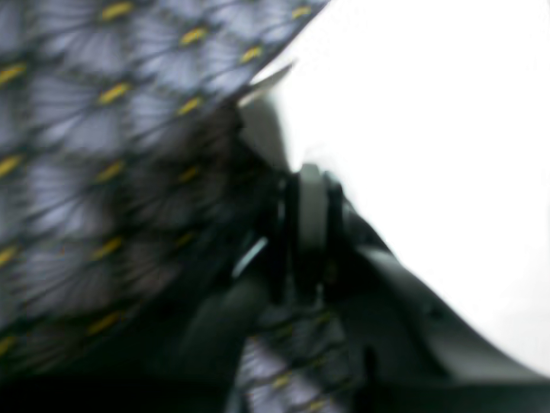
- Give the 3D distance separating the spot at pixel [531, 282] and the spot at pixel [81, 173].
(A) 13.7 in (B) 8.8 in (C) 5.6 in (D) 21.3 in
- (D)
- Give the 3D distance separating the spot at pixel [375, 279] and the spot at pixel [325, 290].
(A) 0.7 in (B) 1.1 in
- (B)
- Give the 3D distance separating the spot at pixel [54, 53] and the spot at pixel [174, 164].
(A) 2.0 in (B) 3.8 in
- (A)
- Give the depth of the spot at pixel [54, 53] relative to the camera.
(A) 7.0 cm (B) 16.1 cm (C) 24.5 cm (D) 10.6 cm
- (D)
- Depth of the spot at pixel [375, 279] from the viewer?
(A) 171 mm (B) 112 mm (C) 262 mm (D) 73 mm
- (D)
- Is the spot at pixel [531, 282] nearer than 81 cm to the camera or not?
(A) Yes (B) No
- (A)
